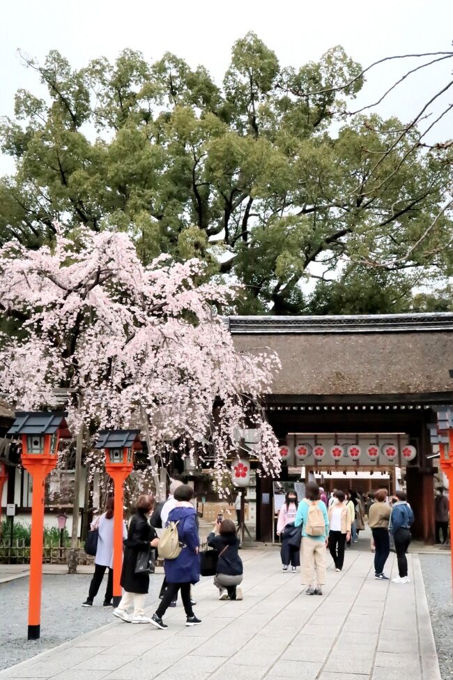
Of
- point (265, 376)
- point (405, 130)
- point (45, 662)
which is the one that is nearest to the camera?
point (405, 130)

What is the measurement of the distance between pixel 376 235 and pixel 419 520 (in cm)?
998

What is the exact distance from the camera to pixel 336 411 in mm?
20156

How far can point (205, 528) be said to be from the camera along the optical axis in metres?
24.3

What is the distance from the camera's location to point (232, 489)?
2288 cm

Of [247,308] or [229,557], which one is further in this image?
[247,308]

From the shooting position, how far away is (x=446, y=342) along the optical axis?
21922mm

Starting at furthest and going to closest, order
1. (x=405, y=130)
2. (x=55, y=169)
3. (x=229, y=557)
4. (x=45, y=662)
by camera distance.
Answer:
(x=55, y=169) > (x=229, y=557) > (x=45, y=662) > (x=405, y=130)

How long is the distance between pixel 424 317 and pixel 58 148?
1377 centimetres

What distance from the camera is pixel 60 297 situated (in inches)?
552

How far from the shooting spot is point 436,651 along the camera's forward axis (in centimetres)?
716

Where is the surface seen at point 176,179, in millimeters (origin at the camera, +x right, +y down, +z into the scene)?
(-1898, -6106, 27562)

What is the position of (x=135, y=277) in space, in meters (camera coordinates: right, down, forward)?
(-1.79, -1.22, 14.27)

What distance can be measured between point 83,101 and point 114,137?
9.68 feet

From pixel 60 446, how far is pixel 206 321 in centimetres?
524

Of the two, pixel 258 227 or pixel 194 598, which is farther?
pixel 258 227

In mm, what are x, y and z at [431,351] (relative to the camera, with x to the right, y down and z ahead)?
(6074, 352, 21484)

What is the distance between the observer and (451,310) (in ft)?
102

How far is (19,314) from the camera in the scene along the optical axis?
49.8 ft

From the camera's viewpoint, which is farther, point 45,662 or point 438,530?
point 438,530

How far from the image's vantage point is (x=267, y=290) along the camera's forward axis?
2877cm

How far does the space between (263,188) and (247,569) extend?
14733mm

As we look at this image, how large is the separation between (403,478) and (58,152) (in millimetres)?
18841
